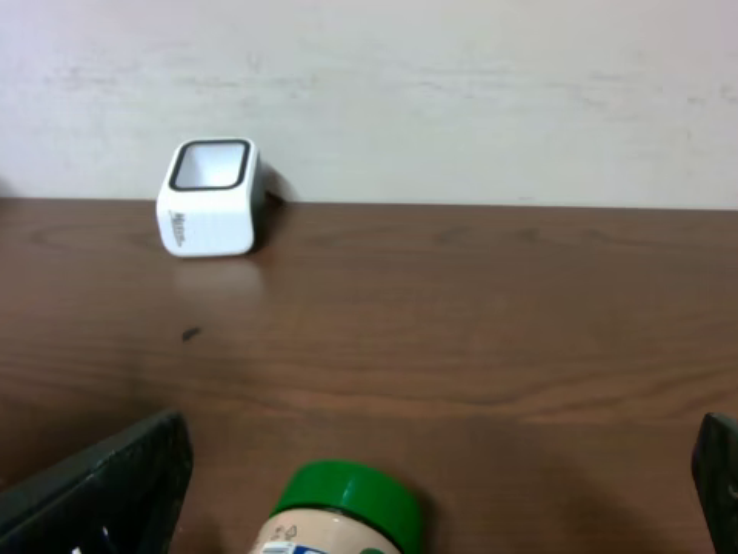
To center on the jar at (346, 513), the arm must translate left.
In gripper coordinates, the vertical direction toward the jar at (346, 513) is down.
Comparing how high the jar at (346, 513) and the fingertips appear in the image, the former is lower.
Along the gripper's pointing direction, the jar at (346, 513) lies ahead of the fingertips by 6.7 centimeters.
